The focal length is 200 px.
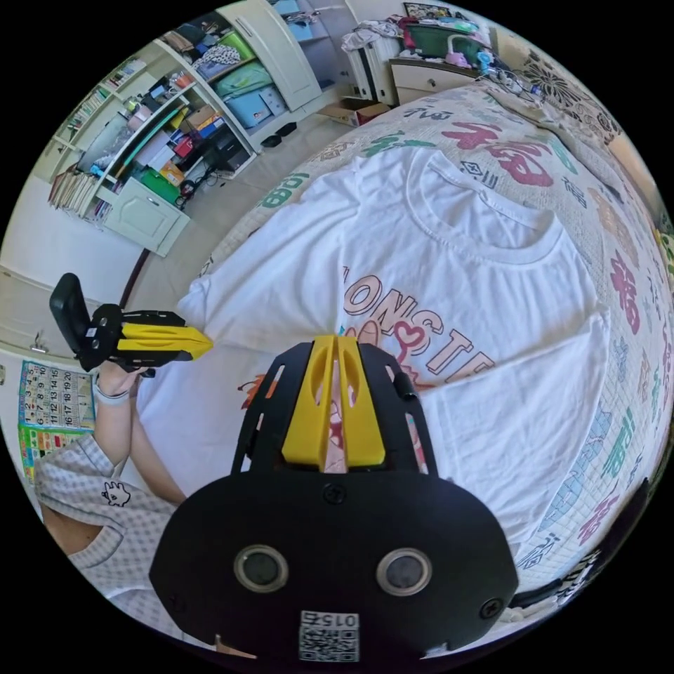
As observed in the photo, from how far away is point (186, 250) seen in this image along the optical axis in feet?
3.61

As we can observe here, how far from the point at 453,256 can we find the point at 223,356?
0.27m

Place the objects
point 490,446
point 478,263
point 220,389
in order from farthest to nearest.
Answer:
point 220,389 > point 478,263 > point 490,446

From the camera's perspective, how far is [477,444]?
4.75 inches

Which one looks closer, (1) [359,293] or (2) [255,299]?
(1) [359,293]

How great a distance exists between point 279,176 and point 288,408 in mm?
1414

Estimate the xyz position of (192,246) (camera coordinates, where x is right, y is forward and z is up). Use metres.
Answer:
(-1.042, 1.083, 0.684)

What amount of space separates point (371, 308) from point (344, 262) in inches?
2.19

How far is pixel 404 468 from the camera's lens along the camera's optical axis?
0.177 ft

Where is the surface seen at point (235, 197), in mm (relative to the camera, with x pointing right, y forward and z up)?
(-703, 1032, 989)

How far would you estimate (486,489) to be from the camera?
111 mm

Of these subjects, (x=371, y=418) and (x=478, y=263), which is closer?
(x=371, y=418)

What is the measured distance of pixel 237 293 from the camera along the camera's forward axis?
0.21 meters

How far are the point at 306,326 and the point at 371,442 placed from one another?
140 mm

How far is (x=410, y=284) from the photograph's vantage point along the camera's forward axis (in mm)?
166

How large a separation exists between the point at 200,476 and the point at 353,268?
1.082ft

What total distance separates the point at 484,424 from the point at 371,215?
0.23 m

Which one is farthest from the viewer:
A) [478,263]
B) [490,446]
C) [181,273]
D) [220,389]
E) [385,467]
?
[181,273]

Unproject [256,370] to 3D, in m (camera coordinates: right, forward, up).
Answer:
(-0.086, 0.197, -0.030)

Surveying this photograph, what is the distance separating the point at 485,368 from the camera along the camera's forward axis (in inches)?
5.15

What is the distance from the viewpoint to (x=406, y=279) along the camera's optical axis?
169 mm

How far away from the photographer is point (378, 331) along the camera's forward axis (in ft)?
0.55

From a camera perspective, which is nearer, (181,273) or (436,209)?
(436,209)
